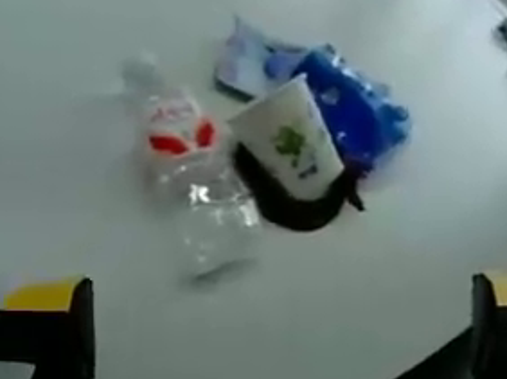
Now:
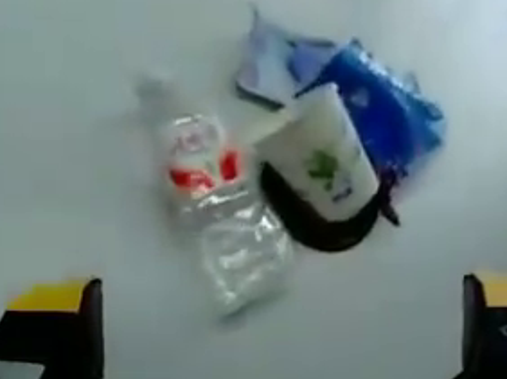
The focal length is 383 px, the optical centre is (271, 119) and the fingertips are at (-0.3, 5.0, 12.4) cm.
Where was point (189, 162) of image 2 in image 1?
[167, 129]
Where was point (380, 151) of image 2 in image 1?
[349, 148]
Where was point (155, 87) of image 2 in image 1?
[141, 68]
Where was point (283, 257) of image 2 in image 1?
[253, 229]
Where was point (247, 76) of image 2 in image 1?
[226, 72]
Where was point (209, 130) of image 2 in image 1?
[187, 106]
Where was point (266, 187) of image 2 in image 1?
[240, 165]
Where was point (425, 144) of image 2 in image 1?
[391, 141]
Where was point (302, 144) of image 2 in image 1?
[271, 121]
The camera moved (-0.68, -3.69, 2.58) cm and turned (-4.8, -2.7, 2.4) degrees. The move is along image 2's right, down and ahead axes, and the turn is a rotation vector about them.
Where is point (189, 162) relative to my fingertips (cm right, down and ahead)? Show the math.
Match in image 1: (167, 129)
Lens distortion: small
With the camera's turn undone = (167, 129) rotated by (4.8, 2.7, -2.4) degrees = (186, 101)
Disparity in y = 101 - 162 = -61 px
Pixels from centre = 101 - 119 = -18 px
Depth = (focal length * move down - pixels from centre * move ahead) / disparity = (383 * (-3.69) - (-18) * 2.58) / (-61) = (-1413.27 - (-46.44)) / (-61) = -1366.83 / (-61) = 22.4 cm
Right of the camera = (x - centre x) * depth / focal length = (189 - 271) * 22.4 / 383 = -4.8 cm
Down from the camera = (y - centre y) * depth / focal length = (162 - 119) * 22.4 / 383 = 2.5 cm
From the fingertips = (right, down, depth) - fingertips = (-4.8, 2.5, 22.4) - (-0.3, 5.0, 12.4) = (-4.5, -2.5, 10.0) cm
Would the fingertips close on that exact spot? no
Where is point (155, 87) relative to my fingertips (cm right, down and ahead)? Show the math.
Match in image 1: (141, 68)
Lens distortion: small
With the camera's turn undone = (141, 68) rotated by (4.8, 2.7, -2.4) degrees = (156, 41)
Disparity in y = 41 - 87 = -46 px
Pixels from centre = 41 - 119 = -78 px
Depth = (focal length * move down - pixels from centre * move ahead) / disparity = (383 * (-3.69) - (-78) * 2.58) / (-46) = (-1413.27 - (-201.24)) / (-46) = -1212.03 / (-46) = 26.3 cm
Right of the camera: about -8.3 cm
Down from the camera: about -2.3 cm
From the fingertips = (right, down, depth) - fingertips = (-8.3, -2.3, 26.3) - (-0.3, 5.0, 12.4) = (-8.0, -7.3, 13.9) cm
Would the fingertips close on that exact spot? no
